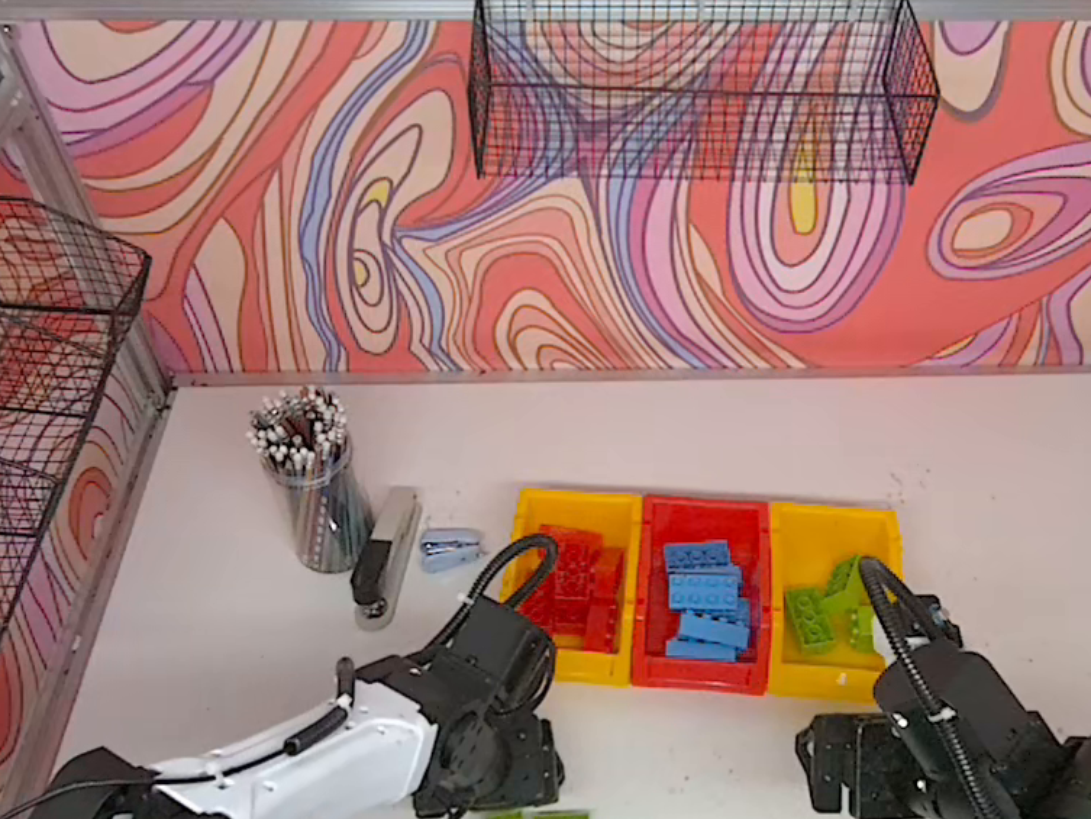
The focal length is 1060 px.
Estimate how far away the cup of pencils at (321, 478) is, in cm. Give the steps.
Edge pixels: (284, 389), (358, 567)
Physical size ≈ 19.1 cm
Apparent size = √((358 - 284)² + (567 - 389)²) = 193 px
Depth = focal length × physical size / apparent size = 1060 × 19.1 / 193 = 104.9 cm
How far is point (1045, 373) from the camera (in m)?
1.307
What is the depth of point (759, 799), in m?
0.915
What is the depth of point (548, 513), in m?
1.044
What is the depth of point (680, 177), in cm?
110.4
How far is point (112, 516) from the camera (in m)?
1.172
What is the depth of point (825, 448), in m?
1.263
